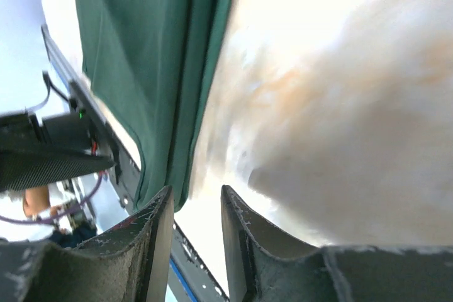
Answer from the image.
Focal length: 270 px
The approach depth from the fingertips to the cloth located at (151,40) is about 9.2 cm.
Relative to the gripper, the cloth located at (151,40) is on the left.
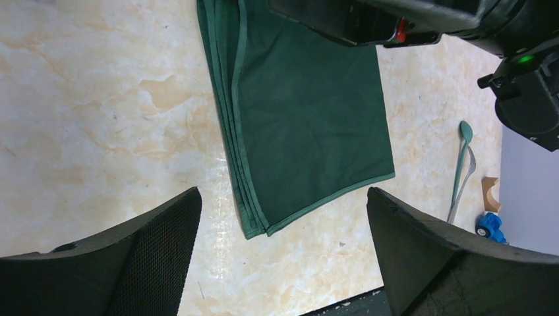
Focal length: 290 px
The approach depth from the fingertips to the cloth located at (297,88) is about 19.3 cm.
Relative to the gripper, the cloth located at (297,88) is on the right.
